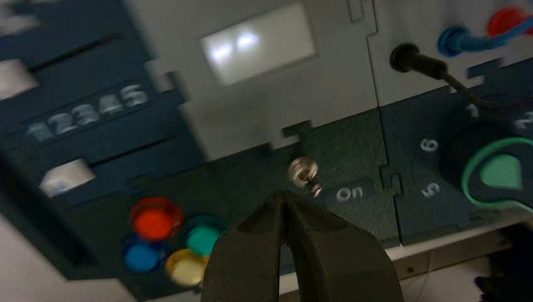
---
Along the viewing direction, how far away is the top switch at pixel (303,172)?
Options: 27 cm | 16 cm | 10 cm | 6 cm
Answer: 16 cm
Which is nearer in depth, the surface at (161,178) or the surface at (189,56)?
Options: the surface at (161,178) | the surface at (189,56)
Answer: the surface at (189,56)
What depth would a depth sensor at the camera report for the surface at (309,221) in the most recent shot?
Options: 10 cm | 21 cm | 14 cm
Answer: 10 cm
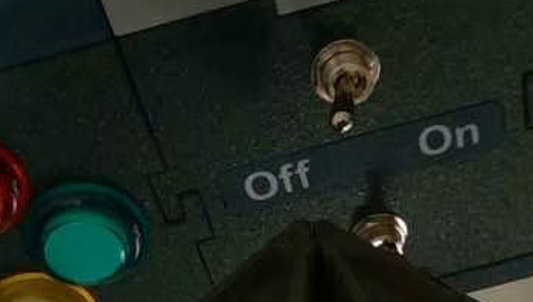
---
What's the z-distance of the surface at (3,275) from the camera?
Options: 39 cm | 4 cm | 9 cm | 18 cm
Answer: 18 cm
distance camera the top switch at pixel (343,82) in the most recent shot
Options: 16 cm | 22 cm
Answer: 16 cm
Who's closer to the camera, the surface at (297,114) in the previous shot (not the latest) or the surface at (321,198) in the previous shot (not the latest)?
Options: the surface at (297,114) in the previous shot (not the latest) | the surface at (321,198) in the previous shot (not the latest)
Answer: the surface at (297,114) in the previous shot (not the latest)
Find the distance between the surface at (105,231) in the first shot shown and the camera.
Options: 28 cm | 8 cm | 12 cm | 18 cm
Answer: 18 cm
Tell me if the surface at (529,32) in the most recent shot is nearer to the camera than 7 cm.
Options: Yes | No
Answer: No
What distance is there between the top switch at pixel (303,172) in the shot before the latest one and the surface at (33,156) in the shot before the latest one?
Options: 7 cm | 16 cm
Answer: 16 cm
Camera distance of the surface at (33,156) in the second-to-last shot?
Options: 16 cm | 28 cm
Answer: 16 cm
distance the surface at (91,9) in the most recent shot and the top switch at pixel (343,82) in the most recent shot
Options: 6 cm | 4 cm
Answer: 6 cm
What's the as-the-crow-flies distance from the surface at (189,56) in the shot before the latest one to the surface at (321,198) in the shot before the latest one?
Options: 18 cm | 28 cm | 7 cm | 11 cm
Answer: 11 cm
